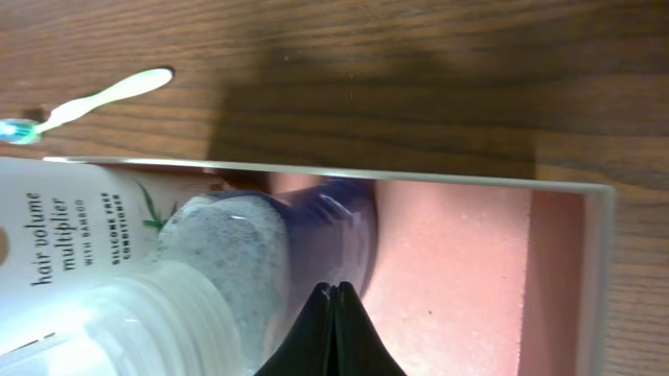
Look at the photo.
distant one of the surface at (306, 57), the surface at (625, 183):
the surface at (306, 57)
camera range to the surface at (68, 339):
97 millimeters
the surface at (470, 121) depth from viewpoint:
161 millimeters
camera range to the surface at (193, 160):
226 millimeters
camera range to the surface at (290, 48):
197 millimeters
the surface at (584, 135) depth from viewpoint:
144 millimeters
